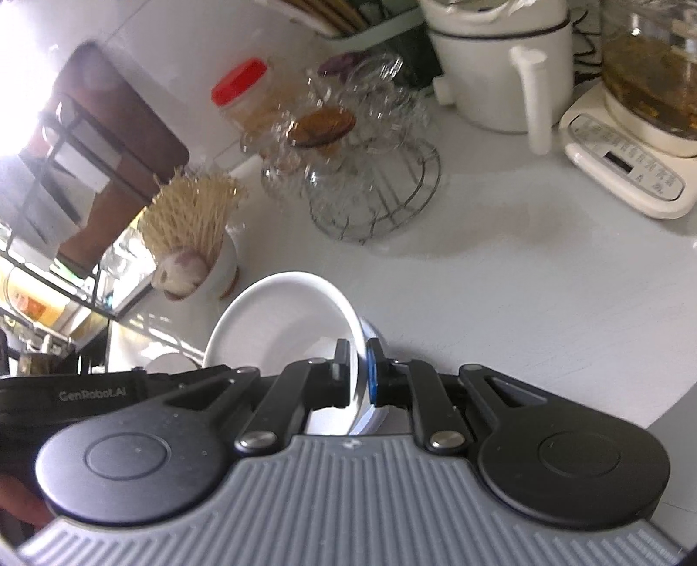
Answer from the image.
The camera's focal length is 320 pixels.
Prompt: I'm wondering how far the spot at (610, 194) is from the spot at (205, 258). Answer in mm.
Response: Around 446 millimeters, point to point.

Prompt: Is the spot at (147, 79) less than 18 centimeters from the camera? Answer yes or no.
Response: no

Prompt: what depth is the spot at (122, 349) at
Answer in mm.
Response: 475 millimeters from the camera.

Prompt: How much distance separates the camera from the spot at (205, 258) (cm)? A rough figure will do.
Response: Maybe 34 centimeters.

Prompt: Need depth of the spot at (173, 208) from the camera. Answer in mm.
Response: The camera is 357 millimeters from the spot at (173, 208).

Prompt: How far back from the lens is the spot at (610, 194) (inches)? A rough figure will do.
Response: Somewhere near 9 inches.

